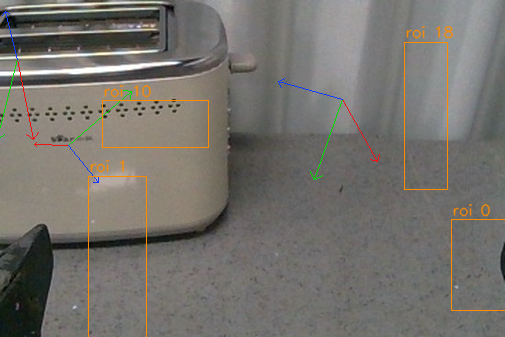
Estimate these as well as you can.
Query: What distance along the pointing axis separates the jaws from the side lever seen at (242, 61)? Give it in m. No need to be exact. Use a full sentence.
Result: Counting only the direction the gripper points, the side lever seen at (242, 61) is ahead of the jaw tips by 0.40 m.
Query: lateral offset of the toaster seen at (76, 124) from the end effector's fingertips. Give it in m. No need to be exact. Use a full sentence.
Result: Relative to the jaws, the side-to-side position of the toaster seen at (76, 124) is 0.12 m left.
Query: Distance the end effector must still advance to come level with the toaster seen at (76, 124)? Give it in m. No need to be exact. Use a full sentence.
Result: The remaining forward travel before the fingers are even with the toaster seen at (76, 124) is 0.29 m.
